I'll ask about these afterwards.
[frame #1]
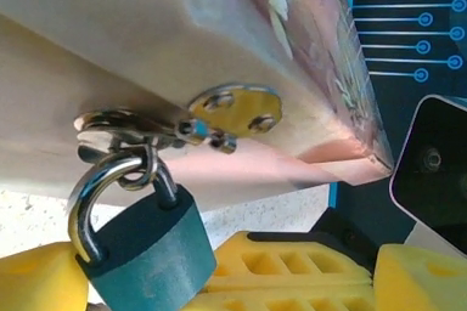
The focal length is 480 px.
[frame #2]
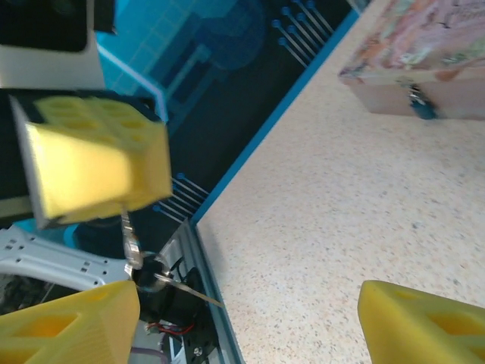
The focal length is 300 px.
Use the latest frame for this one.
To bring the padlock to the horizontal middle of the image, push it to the left.
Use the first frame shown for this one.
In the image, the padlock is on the left.
